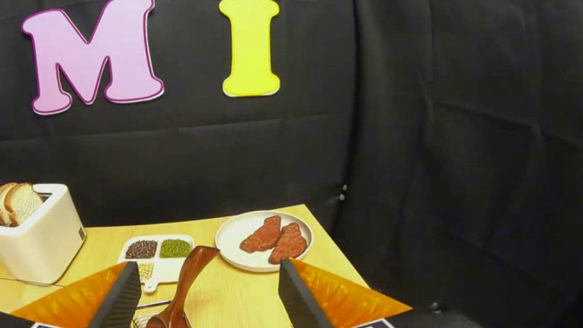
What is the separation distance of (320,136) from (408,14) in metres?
0.503

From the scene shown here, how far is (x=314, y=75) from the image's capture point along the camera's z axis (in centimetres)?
80.2

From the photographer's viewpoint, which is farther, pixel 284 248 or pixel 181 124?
pixel 181 124

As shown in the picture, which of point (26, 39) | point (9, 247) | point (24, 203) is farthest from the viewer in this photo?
point (26, 39)

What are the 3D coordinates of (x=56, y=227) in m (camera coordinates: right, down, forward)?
(-0.438, 0.158, 0.405)

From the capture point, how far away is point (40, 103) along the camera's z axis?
0.482 meters

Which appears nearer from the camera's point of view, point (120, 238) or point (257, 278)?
point (257, 278)

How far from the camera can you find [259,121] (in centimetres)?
77.0

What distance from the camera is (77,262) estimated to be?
44.2 cm

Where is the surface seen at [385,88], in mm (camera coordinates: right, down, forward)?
(296, -242, 813)

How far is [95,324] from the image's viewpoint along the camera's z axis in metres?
0.070

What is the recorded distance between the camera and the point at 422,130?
2.425 ft

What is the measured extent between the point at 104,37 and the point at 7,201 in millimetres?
482

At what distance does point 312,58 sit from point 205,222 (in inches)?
23.01

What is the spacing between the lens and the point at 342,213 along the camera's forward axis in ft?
3.381

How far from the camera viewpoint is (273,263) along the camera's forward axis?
50.6 centimetres

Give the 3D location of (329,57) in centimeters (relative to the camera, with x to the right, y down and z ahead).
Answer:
(13.1, -35.2, 80.7)

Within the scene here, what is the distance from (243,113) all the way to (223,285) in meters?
0.488

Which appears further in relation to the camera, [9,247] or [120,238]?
[120,238]

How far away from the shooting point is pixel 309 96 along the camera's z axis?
0.817 meters

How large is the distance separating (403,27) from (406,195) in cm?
54.2

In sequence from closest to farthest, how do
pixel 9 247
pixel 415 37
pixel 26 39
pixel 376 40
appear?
pixel 9 247
pixel 26 39
pixel 415 37
pixel 376 40

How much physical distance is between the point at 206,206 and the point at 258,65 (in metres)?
0.466
